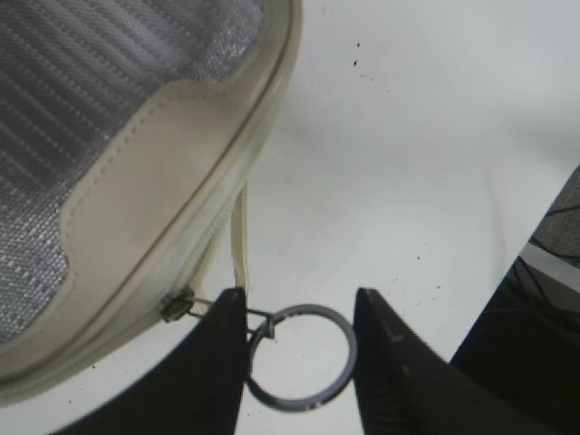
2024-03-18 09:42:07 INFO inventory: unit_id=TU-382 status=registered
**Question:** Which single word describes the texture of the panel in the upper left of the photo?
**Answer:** Ribbed

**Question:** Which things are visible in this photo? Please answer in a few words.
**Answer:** A grey and cream fabric item, a metal pull, black gripper fingers, dark cables and a white surface.

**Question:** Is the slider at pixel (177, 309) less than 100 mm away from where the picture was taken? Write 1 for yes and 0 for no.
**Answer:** 0

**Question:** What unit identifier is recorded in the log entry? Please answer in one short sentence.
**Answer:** The recorded unit identifier is TU-382.

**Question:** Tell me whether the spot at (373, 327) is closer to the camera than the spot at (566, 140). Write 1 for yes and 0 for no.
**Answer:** 1

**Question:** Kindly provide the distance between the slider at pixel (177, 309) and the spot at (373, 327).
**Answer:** About 185 mm

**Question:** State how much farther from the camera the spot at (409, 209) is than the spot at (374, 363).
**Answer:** About 214 mm

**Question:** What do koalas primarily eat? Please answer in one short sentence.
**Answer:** Koalas primarily eat eucalyptus leaves.

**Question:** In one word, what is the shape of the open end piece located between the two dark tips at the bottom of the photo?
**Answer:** Round

